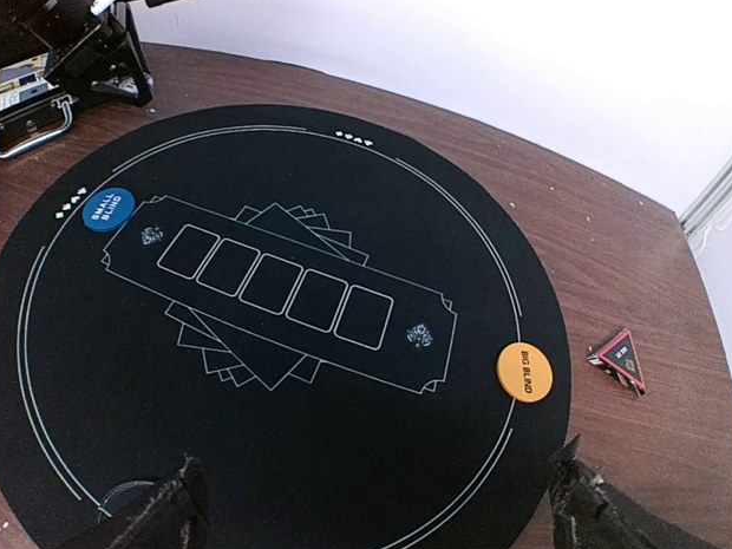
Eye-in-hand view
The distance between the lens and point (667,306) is 0.37 m.
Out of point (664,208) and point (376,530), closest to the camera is point (376,530).
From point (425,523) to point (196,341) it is 0.18 m.
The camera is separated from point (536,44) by 0.41 m.
